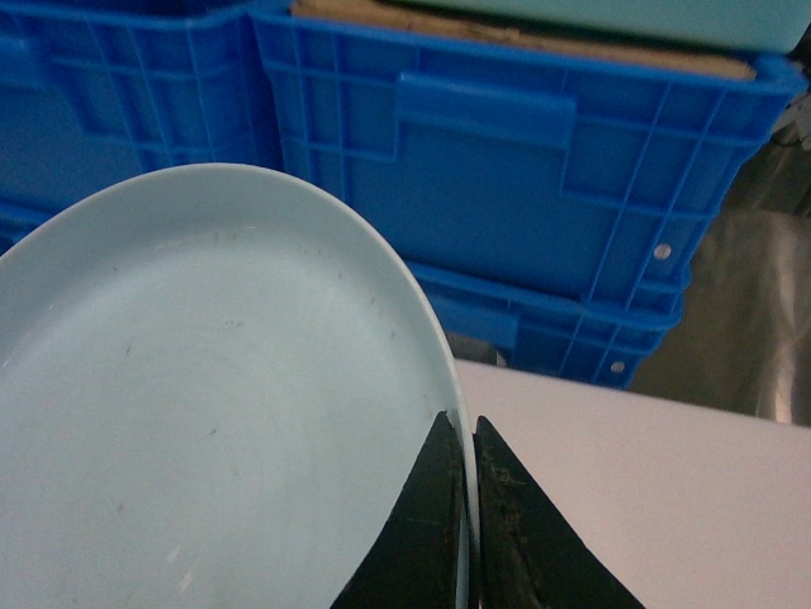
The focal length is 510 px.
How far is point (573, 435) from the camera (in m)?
0.34
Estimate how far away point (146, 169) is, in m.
0.35
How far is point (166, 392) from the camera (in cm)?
13.4
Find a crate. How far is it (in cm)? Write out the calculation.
Position in the image: (564, 176)
Opposite edges: (281, 138), (728, 186)
Size in pixels = sqrt((728 - 281)**2 + (186 - 138)**2) = 450 px
True size ~ 28.8 cm
Distance from the camera = focal length * true size / size in pixels = 510 * 28.8 / 450 = 32.6 cm
